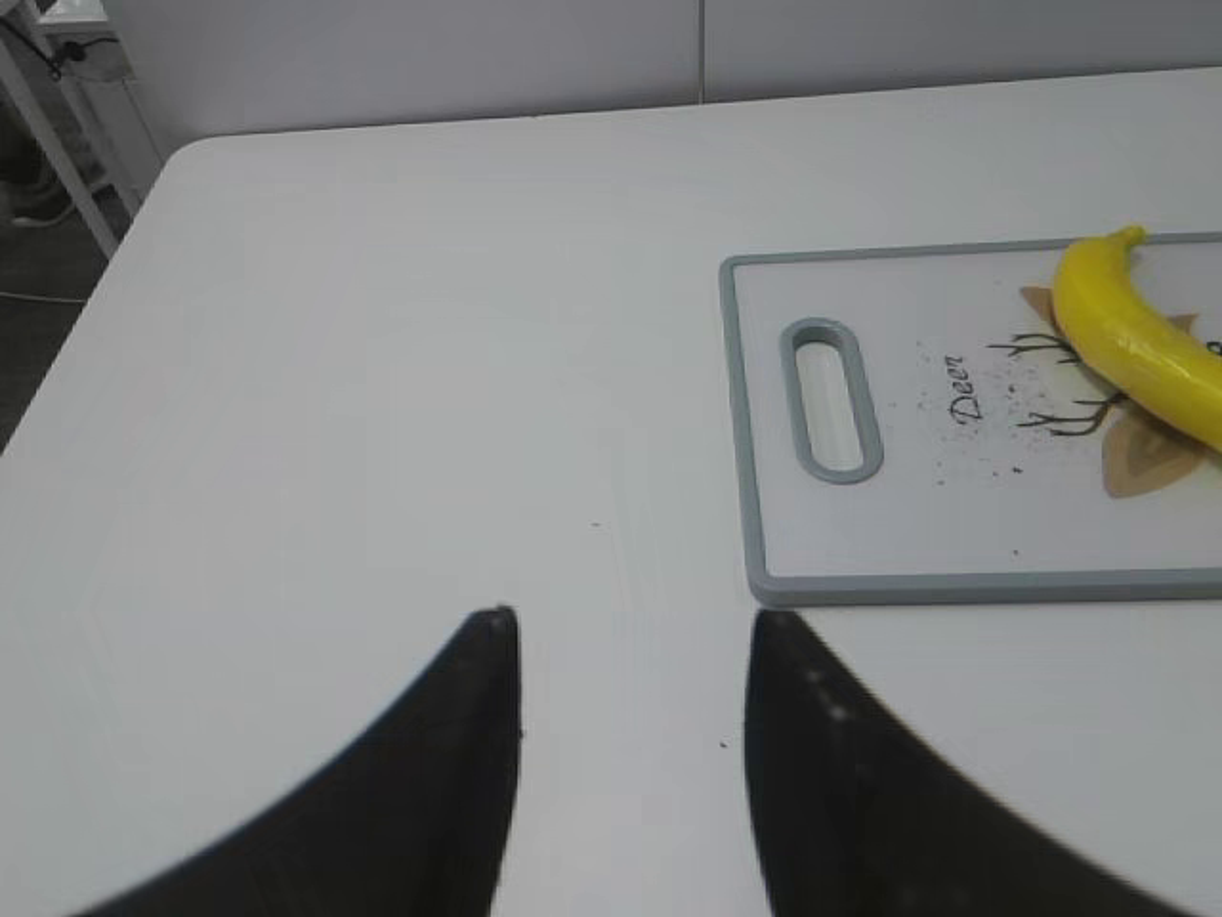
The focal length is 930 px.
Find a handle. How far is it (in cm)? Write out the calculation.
Pixel: (804, 333)
Endpoints: (790, 410), (869, 392)
Apparent size = √((869 − 790)² + (410 − 392)²) = 81 px
Actual size ≈ 4.0 cm
Depth = focal length × actual size / apparent size = 930 × 4.0 / 81 = 45.9 cm
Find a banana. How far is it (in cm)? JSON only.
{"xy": [1121, 339], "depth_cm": 43.7}
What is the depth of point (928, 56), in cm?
65.6
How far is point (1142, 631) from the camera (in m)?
0.38
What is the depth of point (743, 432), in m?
0.45
